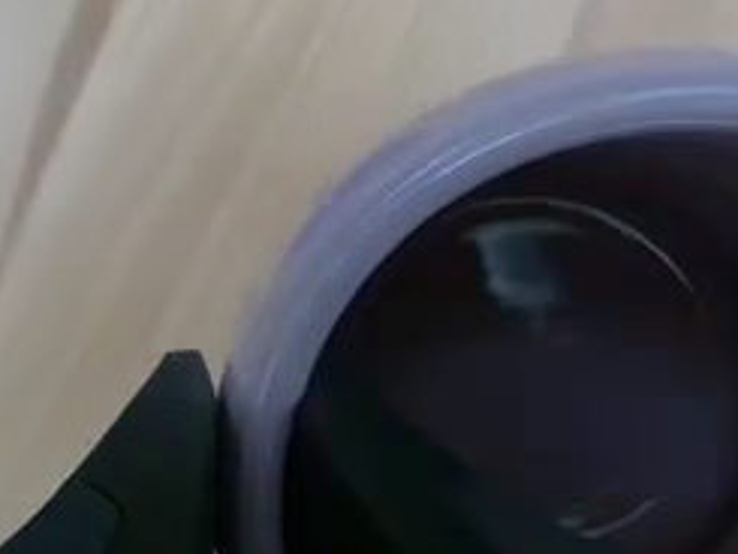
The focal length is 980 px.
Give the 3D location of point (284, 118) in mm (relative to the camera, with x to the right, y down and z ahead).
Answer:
(-18, -33, 202)

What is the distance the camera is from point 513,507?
0.074 meters

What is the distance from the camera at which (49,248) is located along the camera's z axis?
188 millimetres

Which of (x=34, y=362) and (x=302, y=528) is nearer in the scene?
(x=302, y=528)

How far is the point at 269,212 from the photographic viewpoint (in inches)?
7.93

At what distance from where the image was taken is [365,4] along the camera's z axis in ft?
0.679

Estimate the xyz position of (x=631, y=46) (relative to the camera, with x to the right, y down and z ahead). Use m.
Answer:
(0.055, -0.050, 0.226)

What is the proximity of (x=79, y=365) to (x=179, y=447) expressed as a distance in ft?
0.390

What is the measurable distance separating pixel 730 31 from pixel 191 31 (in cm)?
12.0

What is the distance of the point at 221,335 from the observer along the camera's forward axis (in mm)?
198

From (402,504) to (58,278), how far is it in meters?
0.134

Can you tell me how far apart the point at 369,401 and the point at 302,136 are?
118mm

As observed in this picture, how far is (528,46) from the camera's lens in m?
0.219

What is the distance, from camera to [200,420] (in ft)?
0.281

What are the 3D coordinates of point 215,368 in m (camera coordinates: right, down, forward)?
(-0.031, 0.019, 0.197)

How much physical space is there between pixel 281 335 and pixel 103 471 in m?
0.023

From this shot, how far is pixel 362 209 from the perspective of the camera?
9.1 cm

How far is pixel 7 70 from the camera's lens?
32.1 cm
